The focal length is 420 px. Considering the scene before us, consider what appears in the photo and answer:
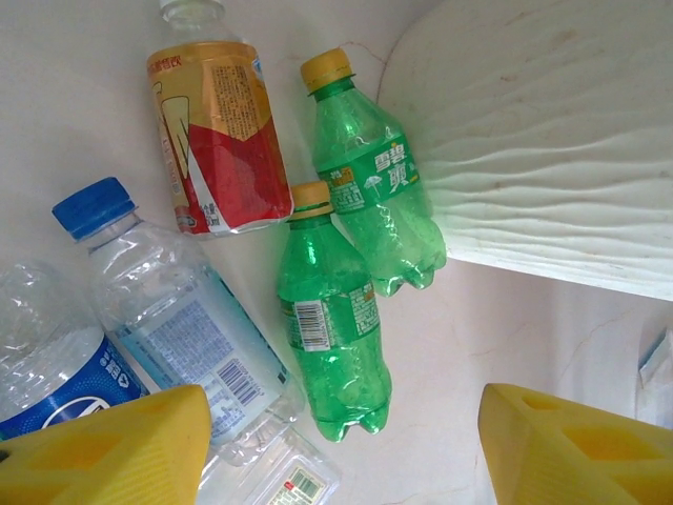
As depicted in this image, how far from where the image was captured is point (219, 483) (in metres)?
0.268

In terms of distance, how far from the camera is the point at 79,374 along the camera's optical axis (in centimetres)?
17.4

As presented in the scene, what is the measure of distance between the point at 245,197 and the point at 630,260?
0.623 feet

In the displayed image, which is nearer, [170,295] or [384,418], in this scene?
[170,295]

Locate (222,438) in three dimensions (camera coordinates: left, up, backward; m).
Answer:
(0.059, -0.096, -0.212)

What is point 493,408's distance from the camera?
0.086m

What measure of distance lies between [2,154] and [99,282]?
0.081m

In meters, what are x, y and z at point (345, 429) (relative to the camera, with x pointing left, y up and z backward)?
(-0.005, -0.112, -0.260)

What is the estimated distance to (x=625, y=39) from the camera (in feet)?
0.541

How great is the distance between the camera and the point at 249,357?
0.700 ft

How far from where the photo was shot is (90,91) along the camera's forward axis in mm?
216

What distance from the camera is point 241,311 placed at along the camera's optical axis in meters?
0.216

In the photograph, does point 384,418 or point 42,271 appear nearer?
point 42,271

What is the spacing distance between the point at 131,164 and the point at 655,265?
0.884ft

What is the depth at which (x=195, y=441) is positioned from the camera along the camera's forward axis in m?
0.086

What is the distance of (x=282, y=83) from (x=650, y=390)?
0.657 m

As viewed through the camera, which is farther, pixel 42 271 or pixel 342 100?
pixel 342 100
